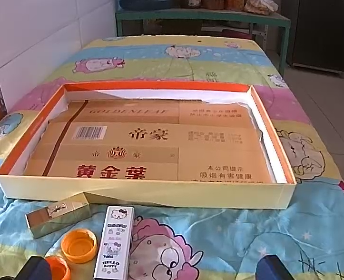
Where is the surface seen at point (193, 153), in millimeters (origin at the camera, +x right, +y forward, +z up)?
(25, 338, -15)

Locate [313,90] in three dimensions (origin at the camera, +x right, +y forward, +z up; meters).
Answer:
(1.005, 1.892, 0.374)

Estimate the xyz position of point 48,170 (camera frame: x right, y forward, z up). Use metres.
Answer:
(-0.141, 0.313, -0.032)

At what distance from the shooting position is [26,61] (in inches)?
20.49

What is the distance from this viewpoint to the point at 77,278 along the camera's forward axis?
8.03 inches

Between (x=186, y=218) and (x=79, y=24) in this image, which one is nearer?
(x=186, y=218)

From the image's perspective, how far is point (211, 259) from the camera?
0.223m

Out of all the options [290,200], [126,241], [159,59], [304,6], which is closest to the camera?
[126,241]

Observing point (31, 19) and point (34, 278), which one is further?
point (31, 19)

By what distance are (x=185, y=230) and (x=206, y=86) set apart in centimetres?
26.0

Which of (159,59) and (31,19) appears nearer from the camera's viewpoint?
(31,19)

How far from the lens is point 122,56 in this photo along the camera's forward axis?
0.674 m

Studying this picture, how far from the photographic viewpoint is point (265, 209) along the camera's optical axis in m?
0.271

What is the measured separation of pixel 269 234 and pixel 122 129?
8.71 inches

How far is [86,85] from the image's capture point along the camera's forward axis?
0.449 metres

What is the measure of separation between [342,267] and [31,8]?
0.661 m

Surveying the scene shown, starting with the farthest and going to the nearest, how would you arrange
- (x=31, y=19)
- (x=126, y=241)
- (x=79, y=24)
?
(x=79, y=24), (x=31, y=19), (x=126, y=241)

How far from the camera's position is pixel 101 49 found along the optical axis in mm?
744

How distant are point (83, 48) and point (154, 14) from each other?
1.970 feet

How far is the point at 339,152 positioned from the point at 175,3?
1.067 m

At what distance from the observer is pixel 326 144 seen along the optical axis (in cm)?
133.2

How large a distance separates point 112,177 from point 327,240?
0.229 metres

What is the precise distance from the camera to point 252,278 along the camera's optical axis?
0.683ft
